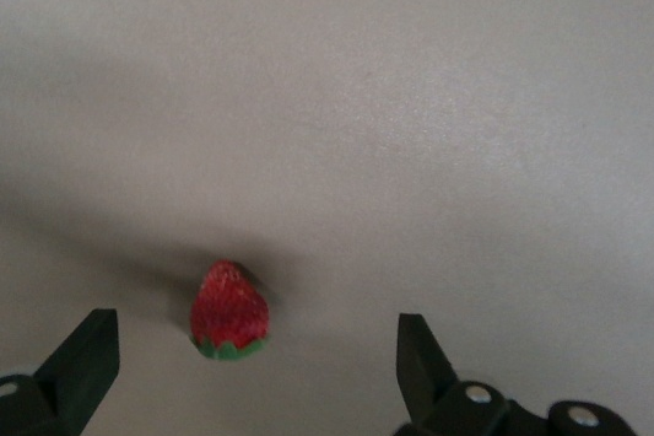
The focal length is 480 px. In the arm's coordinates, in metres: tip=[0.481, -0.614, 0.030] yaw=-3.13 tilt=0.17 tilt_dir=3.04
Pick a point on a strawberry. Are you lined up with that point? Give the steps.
Strawberry: at (228, 319)
Spot straight below the gripper: (253, 317)
Error right in the image ≈ -0.010 m
Error up in the image ≈ 0.001 m
Image right, in the arm's axes = (cos(yaw), sin(yaw)) = (cos(-3.13), sin(-3.13)) = (-1.000, -0.012)
Image up, in the arm's axes = (-sin(yaw), cos(yaw)) = (0.012, -1.000)
Move = error right * image right + error up * image up = -0.010 * (-1.000, -0.012) + 0.001 * (0.012, -1.000) = (0.010, -0.001) m
Target = tip + move = (0.481, -0.614) + (0.010, -0.001) = (0.491, -0.615) m
Length of the move = sqrt(0.010^2 + (-0.001)^2) = 0.010 m
Lined up (within 0.02 m)? 0.010 < 0.02, so yes
